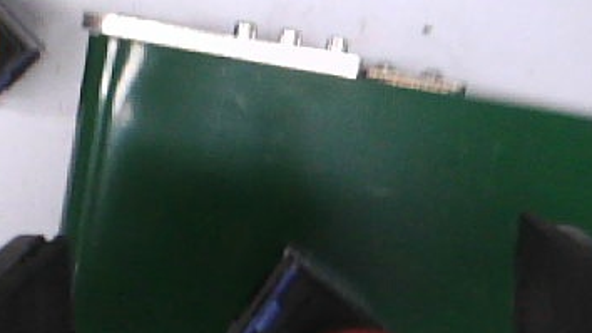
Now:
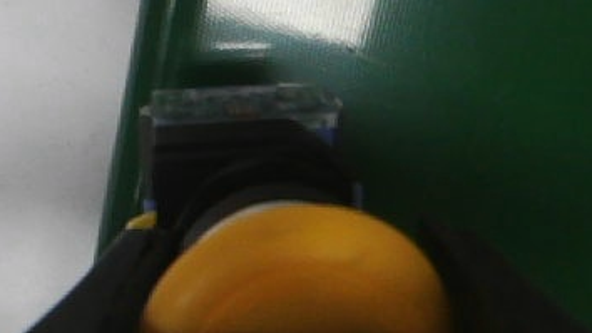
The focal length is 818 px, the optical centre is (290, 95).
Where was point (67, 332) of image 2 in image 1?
on the gripper
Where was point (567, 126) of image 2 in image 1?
[415, 278]
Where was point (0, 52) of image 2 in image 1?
out of view
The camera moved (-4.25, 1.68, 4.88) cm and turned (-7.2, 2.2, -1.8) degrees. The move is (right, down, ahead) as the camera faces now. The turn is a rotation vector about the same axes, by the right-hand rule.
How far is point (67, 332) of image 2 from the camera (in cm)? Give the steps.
In image 1: it moves with the camera, so can't triangulate
Depth by eye ≈ 8.8 cm
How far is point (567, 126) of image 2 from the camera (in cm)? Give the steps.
In image 1: (415, 278)
Lens distortion: small
Corrected for the turn = (415, 278) rotated by (7.2, -2.2, 1.8) degrees = (377, 175)
Disparity in x = 377 − 567 = -190 px
Pixels from centre = 377 − 290 = 87 px
Depth = (focal length × move right − pixels from centre × move ahead) ÷ disparity = (818 × (-4.25) − 87 × 4.88) ÷ (-190) = (-3476.5 − 424.56) ÷ (-190) = -3901.06 ÷ (-190) = 20.5 cm
